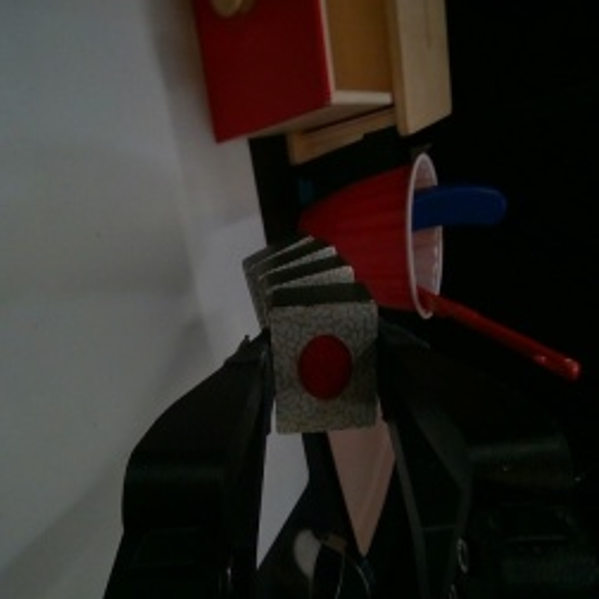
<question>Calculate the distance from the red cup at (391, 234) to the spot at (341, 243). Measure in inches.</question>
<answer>Roughly 1.8 inches in a straight line.</answer>
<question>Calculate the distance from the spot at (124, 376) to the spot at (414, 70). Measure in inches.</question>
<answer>Roughly 9.9 inches in a straight line.</answer>
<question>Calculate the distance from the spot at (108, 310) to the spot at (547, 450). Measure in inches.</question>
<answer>Roughly 7.3 inches in a straight line.</answer>
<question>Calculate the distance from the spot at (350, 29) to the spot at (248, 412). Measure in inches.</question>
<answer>Roughly 10.4 inches in a straight line.</answer>
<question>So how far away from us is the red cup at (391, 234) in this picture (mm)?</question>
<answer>Close to 275 millimeters.</answer>
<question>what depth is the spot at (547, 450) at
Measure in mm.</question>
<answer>It's 71 millimeters away.</answer>
